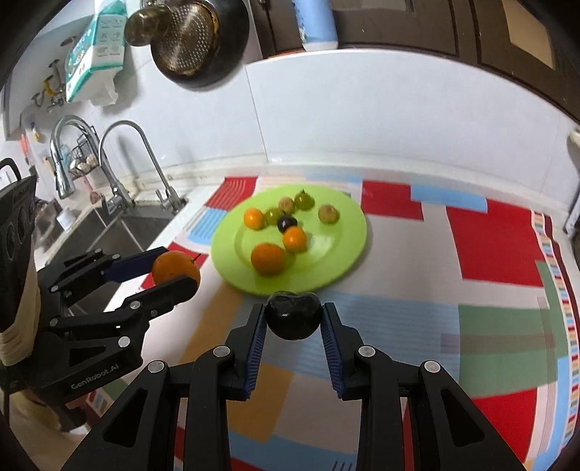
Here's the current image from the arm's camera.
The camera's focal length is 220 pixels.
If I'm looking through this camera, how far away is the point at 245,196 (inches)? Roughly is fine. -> The depth is 16 inches.
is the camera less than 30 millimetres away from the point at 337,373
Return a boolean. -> False
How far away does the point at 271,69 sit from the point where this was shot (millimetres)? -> Its depth is about 276 millimetres.
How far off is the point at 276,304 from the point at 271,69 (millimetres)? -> ~362 millimetres
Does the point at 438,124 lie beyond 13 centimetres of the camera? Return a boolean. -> True
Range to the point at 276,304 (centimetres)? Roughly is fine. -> That's 11 centimetres.
